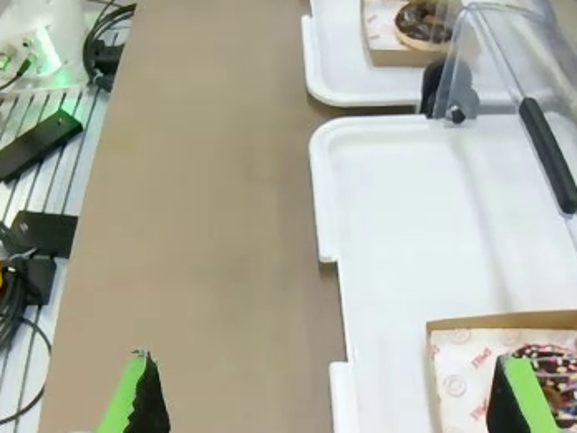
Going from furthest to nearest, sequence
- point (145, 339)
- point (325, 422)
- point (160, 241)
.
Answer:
point (160, 241)
point (145, 339)
point (325, 422)

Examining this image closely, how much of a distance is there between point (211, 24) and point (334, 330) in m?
0.494

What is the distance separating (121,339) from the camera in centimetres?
49.8

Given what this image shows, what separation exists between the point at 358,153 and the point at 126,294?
0.896 ft

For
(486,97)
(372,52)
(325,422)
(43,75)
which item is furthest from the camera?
(43,75)

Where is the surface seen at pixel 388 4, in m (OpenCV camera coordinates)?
(0.141, -0.298, 0.801)

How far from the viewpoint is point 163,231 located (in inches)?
22.54

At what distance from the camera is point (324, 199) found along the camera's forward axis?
0.559 m

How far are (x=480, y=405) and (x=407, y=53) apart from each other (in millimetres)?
430

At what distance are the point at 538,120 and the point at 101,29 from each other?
0.853 metres

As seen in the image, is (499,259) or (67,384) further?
(499,259)

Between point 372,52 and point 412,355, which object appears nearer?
point 412,355

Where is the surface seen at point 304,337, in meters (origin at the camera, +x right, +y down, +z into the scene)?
(0.013, 0.101, 0.495)

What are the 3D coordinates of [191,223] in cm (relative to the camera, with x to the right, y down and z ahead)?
(-9.4, 0.7, 57.7)

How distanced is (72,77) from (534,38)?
29.84 inches

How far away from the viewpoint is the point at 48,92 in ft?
3.091

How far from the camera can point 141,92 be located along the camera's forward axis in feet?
2.336

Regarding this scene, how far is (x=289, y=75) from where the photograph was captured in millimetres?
720

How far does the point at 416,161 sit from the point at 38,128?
0.585m

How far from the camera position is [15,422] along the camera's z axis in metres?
0.592

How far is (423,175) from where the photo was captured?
1.960ft

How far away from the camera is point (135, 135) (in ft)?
2.169

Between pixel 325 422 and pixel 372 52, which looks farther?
pixel 372 52
